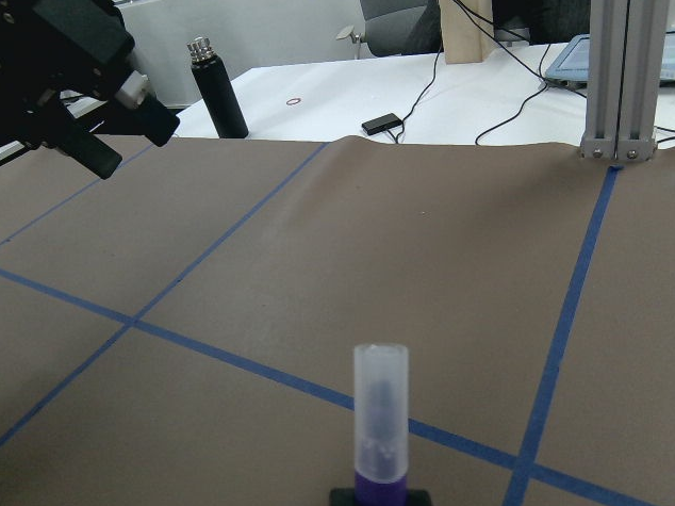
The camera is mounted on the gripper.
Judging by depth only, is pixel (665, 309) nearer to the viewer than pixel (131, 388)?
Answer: yes
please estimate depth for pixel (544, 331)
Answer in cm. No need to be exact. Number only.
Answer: 38
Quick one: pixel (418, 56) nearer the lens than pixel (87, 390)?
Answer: no
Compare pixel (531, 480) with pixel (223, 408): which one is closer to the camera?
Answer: pixel (531, 480)
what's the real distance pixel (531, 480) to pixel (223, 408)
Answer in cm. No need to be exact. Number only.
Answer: 23
